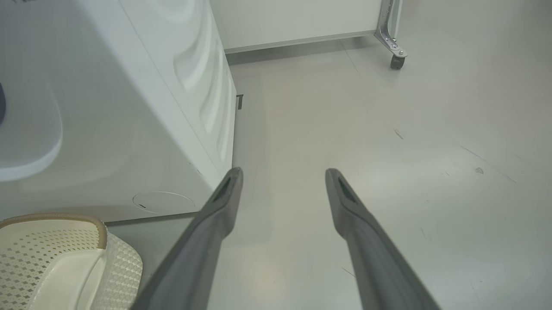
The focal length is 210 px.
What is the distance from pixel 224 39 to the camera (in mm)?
802

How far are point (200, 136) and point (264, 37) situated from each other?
2.073ft

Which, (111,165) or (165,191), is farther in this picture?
(165,191)

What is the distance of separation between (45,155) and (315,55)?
0.920 m

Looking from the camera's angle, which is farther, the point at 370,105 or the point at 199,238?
the point at 370,105

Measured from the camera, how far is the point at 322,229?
1.460 ft

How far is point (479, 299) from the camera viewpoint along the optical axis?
33.6 centimetres

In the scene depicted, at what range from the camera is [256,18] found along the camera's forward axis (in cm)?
76.7

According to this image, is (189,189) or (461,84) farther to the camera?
(461,84)

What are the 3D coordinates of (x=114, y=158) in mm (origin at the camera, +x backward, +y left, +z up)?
(-296, 230, -5)

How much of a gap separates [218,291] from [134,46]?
1.346 ft

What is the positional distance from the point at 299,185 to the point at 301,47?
29.27 inches

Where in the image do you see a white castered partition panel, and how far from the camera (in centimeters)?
(293,17), 77.7 centimeters

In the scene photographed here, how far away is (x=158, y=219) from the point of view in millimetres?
492

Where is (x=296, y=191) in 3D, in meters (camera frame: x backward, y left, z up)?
(-0.510, -0.052, -0.088)

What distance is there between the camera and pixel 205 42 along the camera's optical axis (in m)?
0.447

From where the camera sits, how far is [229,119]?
1.913 ft

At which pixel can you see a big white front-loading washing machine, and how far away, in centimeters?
(108,128), 25.2 centimeters

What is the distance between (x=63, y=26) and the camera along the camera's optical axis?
16.2cm
